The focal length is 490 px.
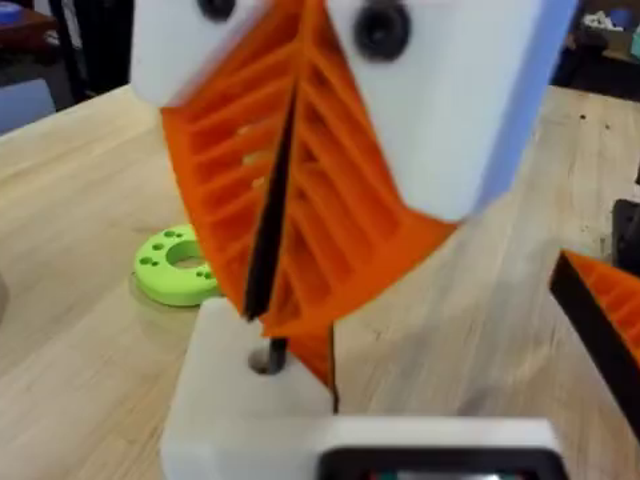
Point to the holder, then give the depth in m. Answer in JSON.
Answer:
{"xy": [242, 406], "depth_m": 0.118}

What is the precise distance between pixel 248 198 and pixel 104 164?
485 millimetres

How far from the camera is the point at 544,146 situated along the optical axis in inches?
26.16

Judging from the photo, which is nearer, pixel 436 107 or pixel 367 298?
pixel 436 107

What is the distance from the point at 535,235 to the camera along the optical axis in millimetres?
493

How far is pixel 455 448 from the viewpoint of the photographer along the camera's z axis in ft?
0.318

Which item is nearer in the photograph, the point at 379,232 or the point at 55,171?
the point at 379,232

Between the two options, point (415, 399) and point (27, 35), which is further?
point (27, 35)

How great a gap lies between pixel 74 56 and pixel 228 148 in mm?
2599

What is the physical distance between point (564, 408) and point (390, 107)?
31.0cm

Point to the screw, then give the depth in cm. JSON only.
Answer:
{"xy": [278, 350], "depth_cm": 12.9}

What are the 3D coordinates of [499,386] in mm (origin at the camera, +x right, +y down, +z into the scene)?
(128, 104, 341)

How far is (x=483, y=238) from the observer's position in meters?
0.484

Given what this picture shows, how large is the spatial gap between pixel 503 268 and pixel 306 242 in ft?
1.184

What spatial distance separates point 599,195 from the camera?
564mm

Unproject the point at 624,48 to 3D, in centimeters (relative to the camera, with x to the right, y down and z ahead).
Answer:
(101.0, -63.4, 159.4)

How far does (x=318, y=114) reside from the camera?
0.119 meters

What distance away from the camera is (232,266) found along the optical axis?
0.472ft

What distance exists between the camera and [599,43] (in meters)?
1.532
